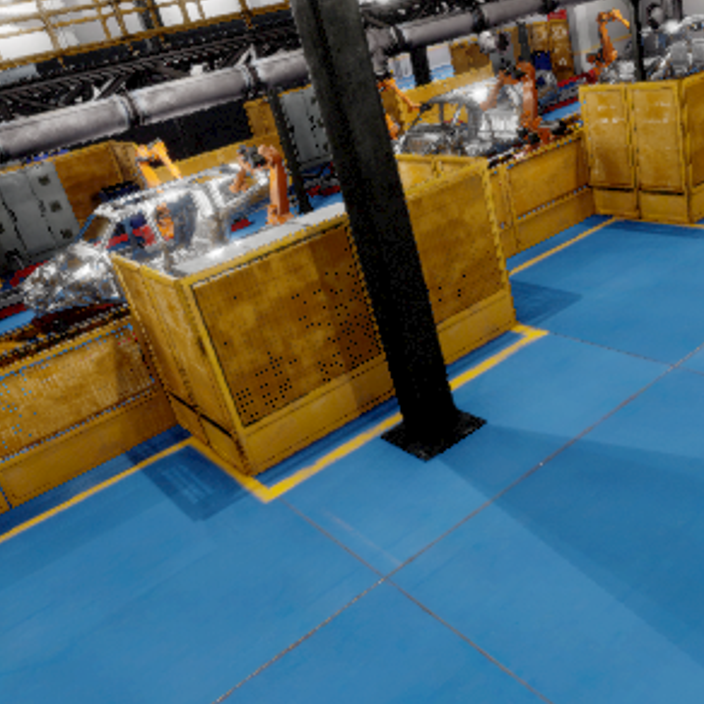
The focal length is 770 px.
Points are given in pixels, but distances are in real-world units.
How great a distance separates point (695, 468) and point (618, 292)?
4.14m

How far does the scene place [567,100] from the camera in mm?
23295

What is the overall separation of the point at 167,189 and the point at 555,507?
11.5 meters

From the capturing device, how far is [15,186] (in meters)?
20.0

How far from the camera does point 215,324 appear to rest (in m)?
7.86

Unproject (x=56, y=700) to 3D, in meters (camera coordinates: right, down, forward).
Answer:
(-2.16, 2.61, 6.30)

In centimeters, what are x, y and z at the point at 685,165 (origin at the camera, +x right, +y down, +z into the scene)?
(523, -293, 1135)

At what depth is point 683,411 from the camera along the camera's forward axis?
23.8 ft

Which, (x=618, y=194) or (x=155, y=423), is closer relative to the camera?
(x=155, y=423)

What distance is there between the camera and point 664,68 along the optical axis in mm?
20328

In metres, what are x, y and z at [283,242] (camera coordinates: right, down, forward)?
(-0.65, -1.13, 8.01)

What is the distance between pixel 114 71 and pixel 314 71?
6.50 meters

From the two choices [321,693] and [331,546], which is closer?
[321,693]

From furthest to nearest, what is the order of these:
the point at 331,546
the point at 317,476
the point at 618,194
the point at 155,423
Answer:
the point at 618,194, the point at 155,423, the point at 317,476, the point at 331,546

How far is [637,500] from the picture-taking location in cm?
631

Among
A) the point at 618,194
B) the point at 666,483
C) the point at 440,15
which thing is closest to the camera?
the point at 666,483

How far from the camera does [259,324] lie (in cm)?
811

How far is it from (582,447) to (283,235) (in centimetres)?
380

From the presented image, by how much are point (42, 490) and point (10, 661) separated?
9.15 ft

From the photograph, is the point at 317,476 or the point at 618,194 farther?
the point at 618,194

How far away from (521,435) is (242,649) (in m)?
3.29

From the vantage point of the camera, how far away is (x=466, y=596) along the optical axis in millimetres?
5930

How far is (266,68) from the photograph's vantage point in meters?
12.7
